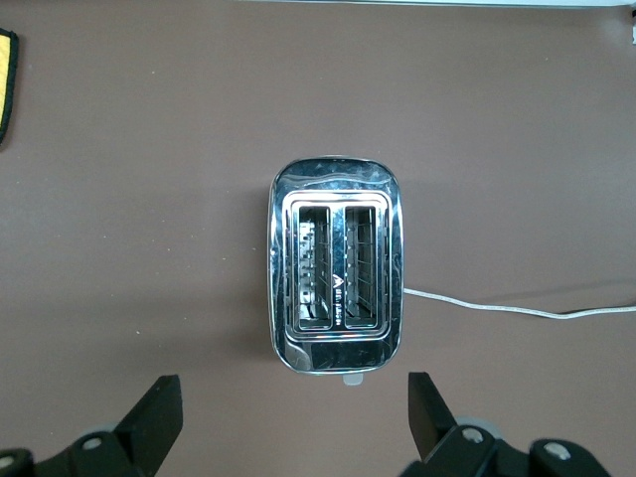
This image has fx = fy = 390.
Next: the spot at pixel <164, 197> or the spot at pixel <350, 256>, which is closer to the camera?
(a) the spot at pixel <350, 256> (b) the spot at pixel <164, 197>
(a) the spot at pixel <350, 256>
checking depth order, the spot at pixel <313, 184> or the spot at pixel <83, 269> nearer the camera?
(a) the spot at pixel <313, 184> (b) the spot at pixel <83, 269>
(a) the spot at pixel <313, 184>
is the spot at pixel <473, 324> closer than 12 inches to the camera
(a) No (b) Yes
(a) No
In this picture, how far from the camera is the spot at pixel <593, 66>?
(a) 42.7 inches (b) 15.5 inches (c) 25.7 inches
(c) 25.7 inches
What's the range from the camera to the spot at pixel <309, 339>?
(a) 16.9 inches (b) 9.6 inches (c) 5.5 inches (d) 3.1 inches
(a) 16.9 inches
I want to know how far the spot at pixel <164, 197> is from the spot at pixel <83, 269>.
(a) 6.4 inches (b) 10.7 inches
(a) 6.4 inches
